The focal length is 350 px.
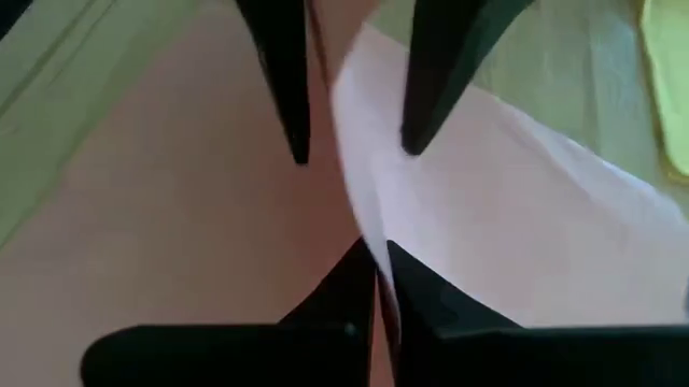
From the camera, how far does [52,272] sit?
0.14m

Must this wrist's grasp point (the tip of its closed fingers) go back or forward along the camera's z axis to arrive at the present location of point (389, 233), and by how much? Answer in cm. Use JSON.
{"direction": "forward", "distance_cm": 8.1}

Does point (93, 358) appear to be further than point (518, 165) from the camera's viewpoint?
No

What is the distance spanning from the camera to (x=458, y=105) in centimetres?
23.2

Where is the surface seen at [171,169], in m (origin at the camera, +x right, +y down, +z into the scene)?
(-0.084, -0.012, 0.170)

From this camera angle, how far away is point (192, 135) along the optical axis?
179 millimetres

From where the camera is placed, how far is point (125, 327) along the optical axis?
0.15 metres

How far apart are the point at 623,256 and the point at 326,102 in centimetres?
20.8

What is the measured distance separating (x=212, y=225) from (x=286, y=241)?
0.04 metres

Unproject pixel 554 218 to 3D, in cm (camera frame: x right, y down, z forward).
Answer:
(13.1, 1.5, 21.6)

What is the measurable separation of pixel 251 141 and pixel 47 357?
0.404 ft

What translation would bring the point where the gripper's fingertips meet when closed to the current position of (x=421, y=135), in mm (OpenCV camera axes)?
(14, -37, 3)

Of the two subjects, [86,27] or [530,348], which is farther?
[86,27]

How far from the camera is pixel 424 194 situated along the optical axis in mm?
205

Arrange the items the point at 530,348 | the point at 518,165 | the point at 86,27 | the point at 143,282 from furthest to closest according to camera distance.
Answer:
the point at 518,165 > the point at 86,27 > the point at 143,282 > the point at 530,348

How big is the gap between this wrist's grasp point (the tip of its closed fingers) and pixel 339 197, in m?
0.08

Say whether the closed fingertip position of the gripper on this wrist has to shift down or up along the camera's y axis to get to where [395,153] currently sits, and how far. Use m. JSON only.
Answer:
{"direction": "up", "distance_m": 0.043}

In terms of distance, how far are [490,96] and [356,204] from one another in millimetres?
130

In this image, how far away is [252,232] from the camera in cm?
16.8

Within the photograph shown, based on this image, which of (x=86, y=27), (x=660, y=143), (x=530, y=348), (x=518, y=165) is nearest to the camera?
(x=530, y=348)

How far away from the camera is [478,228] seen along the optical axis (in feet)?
0.66

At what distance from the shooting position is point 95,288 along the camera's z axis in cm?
14.5

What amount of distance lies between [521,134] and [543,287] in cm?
10.0

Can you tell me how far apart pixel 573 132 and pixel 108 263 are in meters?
0.29

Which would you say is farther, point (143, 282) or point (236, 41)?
point (236, 41)

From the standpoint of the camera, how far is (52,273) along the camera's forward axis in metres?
0.14

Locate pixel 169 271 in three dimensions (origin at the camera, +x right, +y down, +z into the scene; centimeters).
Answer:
(-7.7, 3.4, 15.4)
